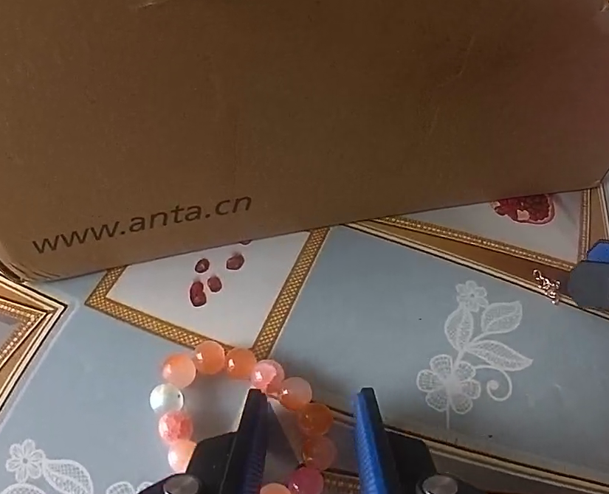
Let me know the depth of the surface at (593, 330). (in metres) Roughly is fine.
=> About 0.16 metres from the camera.
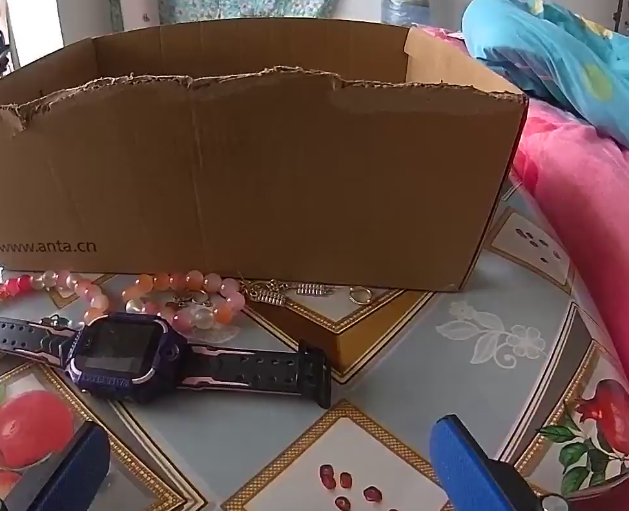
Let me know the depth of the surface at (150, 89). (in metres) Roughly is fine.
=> About 0.14 metres from the camera.
